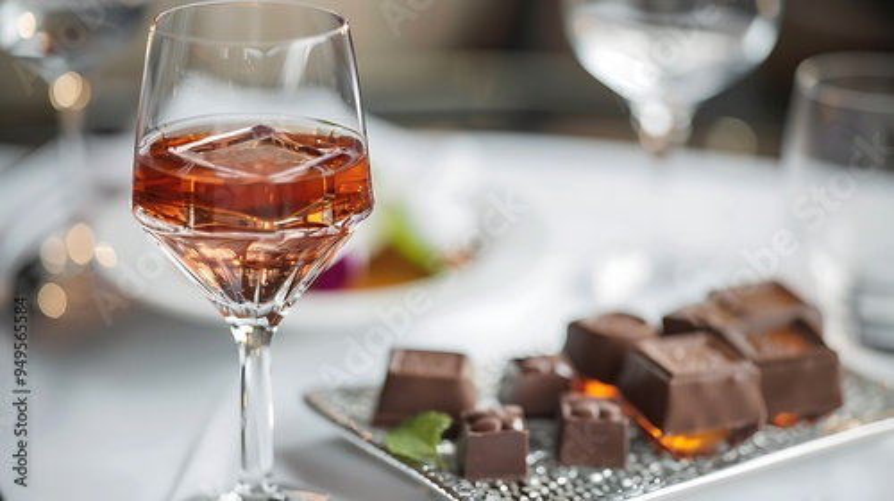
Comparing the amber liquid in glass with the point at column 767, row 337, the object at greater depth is the point at column 767, row 337.
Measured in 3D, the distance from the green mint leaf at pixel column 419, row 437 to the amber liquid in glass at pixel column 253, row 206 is 109 mm.
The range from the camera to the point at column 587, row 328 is 709 mm.
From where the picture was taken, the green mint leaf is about 667 mm away.
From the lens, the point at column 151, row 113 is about 614 mm away.
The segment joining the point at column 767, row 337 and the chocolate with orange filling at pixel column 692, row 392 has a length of 51 mm.
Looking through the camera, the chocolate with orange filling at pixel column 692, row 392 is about 672 mm away.
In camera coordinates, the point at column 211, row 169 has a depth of 601 mm.
